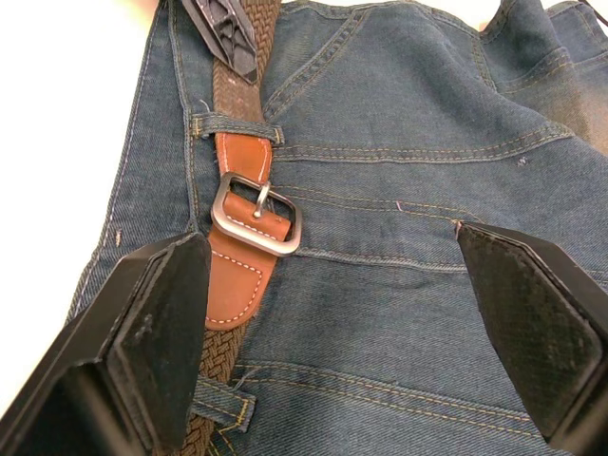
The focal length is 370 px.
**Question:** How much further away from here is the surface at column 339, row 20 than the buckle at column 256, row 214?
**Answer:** ~11.1 cm

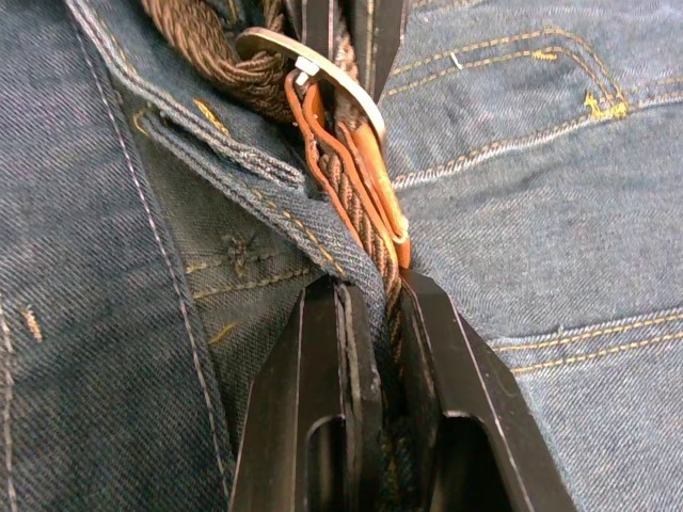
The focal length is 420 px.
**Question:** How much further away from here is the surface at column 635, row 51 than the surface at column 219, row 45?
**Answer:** ~6.5 cm

